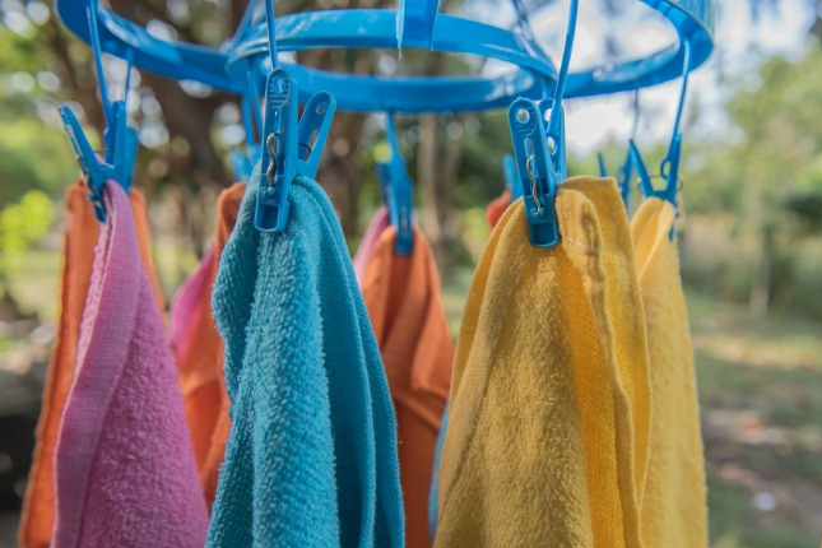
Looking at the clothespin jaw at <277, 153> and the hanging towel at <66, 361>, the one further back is the hanging towel.
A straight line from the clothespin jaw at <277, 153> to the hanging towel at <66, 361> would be 225 millimetres long.
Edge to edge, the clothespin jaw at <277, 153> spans 12 millimetres.
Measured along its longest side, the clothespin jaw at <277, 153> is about 56 millimetres.
